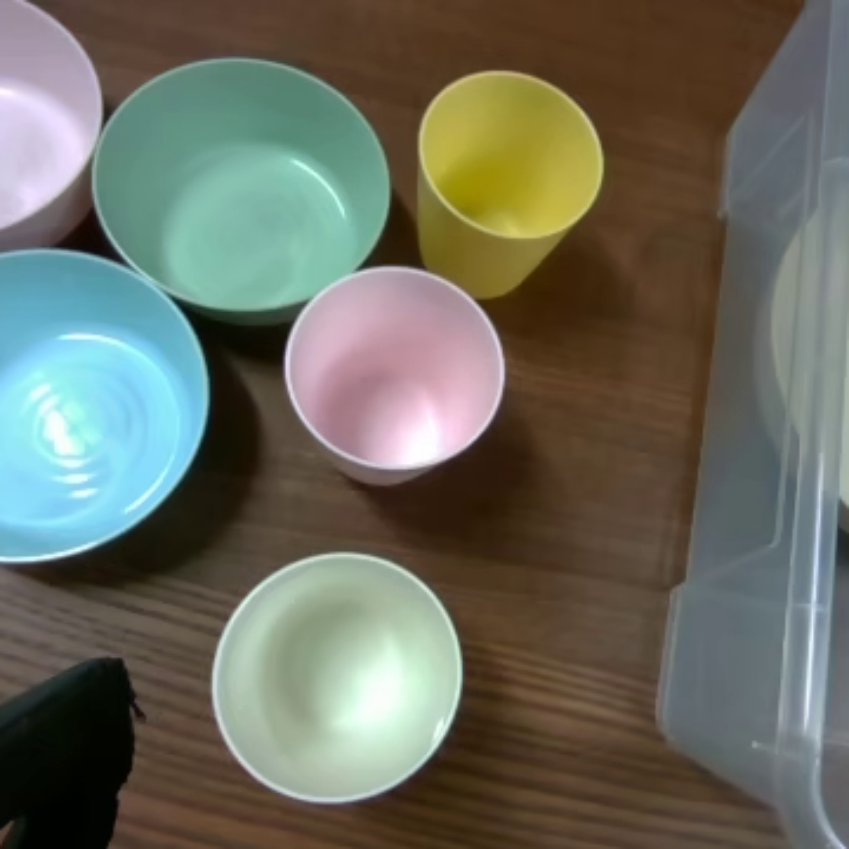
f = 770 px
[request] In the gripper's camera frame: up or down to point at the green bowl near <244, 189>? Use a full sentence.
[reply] To line up on the green bowl near <244, 189>, the camera view shows the gripper should go up.
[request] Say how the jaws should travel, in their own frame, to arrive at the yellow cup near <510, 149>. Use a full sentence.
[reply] Expressed in the hand's own frame, the displacement to the yellow cup near <510, 149> is 0.2cm right, 3.1cm up and 30.3cm forward.
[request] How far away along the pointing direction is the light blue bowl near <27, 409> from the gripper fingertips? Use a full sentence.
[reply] Along where the gripper points, the separation between its tips and the light blue bowl near <27, 409> is 21.4cm.
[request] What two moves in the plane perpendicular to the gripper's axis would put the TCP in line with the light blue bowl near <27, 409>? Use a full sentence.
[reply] To center the light blue bowl near <27, 409> on the tool axis, the gripper moves 19.8cm left and 6.0cm down.
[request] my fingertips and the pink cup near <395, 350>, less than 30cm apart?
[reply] yes
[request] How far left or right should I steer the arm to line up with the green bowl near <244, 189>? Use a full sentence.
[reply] With respect to the gripper tips, the lateral displacement of the green bowl near <244, 189> is 12.4cm left.
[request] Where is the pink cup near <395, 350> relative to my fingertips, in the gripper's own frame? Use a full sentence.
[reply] Using the gripper's own axes, the move from the fingertips to the pink cup near <395, 350> is 4.8cm left, 4.4cm down and 24.2cm forward.
